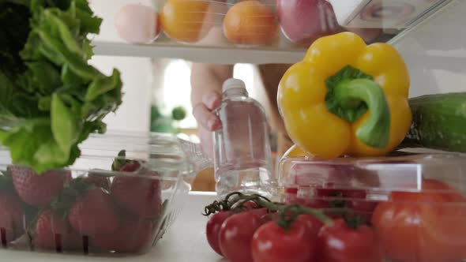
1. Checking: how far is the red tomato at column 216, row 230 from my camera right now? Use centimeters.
44.9
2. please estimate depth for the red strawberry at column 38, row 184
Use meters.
0.444
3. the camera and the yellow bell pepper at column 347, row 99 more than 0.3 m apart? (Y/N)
Y
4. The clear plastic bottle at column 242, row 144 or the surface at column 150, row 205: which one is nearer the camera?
surface at column 150, row 205
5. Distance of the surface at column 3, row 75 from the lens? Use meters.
0.417
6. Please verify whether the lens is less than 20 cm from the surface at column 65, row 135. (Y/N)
N
